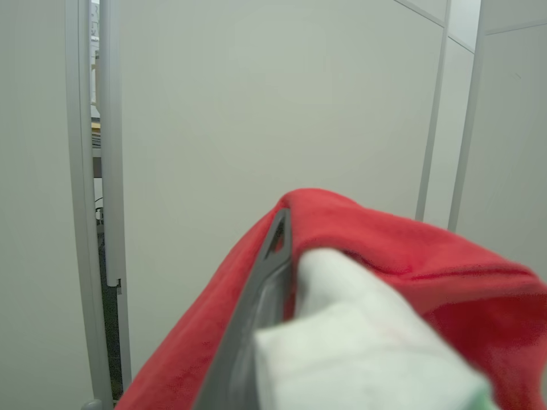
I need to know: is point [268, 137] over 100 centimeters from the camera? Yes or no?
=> No
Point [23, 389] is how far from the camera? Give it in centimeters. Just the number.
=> 51.8
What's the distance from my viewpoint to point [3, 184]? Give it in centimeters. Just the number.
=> 44.8
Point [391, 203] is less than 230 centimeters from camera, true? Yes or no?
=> Yes
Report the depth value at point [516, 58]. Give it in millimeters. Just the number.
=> 704
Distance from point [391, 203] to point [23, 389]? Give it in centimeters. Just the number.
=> 101.7
